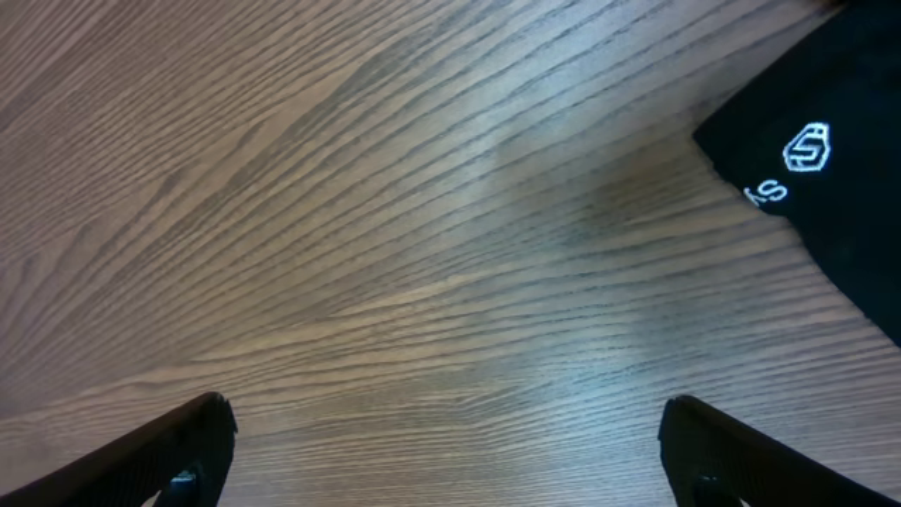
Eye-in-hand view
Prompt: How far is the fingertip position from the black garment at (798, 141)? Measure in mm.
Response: 168

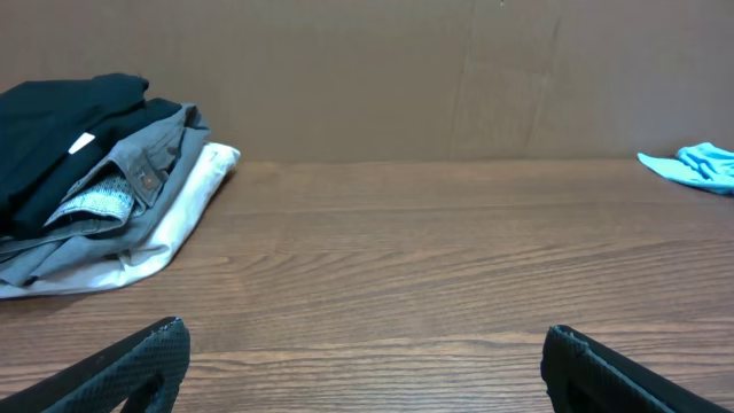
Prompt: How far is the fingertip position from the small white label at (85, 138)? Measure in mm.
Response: 371

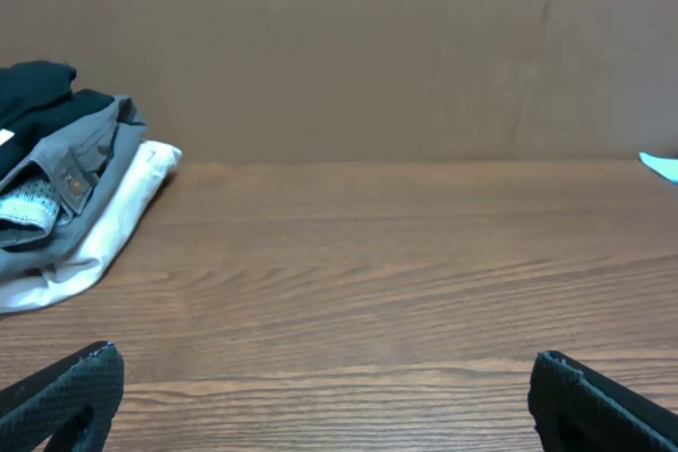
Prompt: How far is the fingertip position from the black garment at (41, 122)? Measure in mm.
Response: 386

